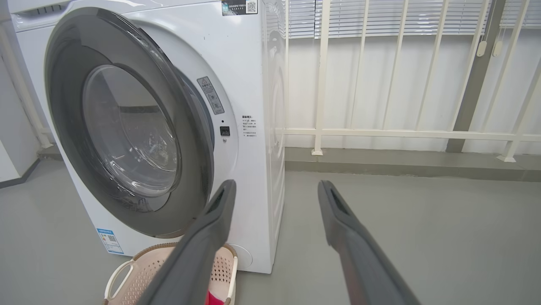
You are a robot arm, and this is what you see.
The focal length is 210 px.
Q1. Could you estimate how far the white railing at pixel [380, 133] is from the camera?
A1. 50.5in.

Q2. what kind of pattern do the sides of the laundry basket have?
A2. small holes all over

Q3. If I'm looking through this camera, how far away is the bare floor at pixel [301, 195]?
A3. About 41.9in.

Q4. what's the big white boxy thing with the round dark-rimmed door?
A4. It's a front-loading washing machine.

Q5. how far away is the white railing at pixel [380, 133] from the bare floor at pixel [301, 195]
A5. Best guess: 26.4in.

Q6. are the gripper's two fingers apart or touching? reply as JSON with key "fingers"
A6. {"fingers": "apart"}

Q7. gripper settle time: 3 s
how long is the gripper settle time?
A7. 3 s

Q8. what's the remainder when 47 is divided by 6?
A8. The remainder is 5.

